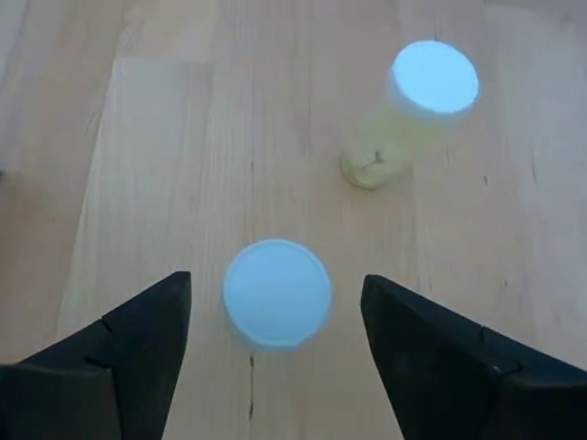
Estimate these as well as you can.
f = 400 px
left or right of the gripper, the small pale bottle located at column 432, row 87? Right, I think.
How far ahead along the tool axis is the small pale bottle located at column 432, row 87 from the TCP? Around 2.6 cm forward.
